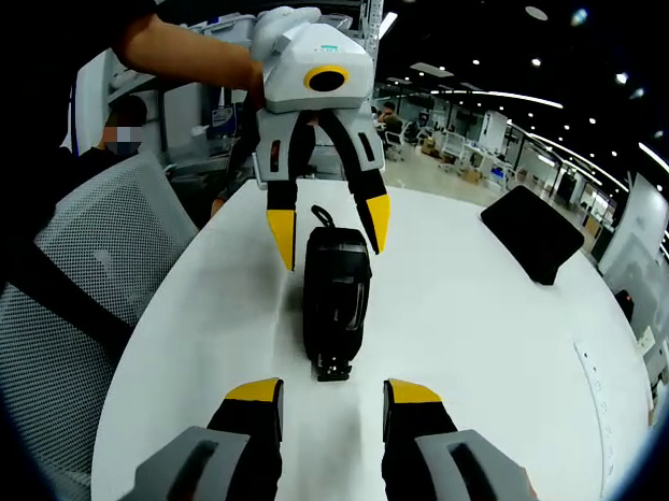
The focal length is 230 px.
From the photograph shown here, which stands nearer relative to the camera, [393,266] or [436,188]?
[393,266]

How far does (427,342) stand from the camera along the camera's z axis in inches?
7.52

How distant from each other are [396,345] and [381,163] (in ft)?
0.51

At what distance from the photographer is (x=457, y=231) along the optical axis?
15.00 inches

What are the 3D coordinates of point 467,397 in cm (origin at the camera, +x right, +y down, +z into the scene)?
(11.7, 12.5, 14.3)

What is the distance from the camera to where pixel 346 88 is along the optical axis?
12.7 cm

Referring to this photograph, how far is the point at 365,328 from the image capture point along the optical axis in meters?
0.20

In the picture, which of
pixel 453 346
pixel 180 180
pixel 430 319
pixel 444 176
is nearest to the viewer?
pixel 453 346

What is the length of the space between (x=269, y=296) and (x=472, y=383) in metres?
0.22

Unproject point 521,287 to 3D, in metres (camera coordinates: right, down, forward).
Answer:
(0.298, 0.052, 0.270)

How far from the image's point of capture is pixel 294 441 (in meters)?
0.11

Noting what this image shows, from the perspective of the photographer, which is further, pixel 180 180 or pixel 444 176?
pixel 444 176

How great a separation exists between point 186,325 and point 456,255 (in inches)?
14.40

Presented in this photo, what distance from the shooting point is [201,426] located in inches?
4.25

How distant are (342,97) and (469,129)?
591.7 cm

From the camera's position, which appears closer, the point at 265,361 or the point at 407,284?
the point at 265,361

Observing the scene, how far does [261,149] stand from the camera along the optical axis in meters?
0.16

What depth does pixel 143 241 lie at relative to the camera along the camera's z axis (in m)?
0.22

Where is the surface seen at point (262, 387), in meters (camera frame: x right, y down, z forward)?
(-0.033, 0.061, 0.086)

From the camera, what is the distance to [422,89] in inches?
169.58

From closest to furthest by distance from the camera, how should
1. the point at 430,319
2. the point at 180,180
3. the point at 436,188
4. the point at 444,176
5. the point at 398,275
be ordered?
the point at 430,319 → the point at 398,275 → the point at 180,180 → the point at 436,188 → the point at 444,176

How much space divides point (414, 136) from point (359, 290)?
557.8 cm

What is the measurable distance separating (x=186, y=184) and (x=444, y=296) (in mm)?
1757
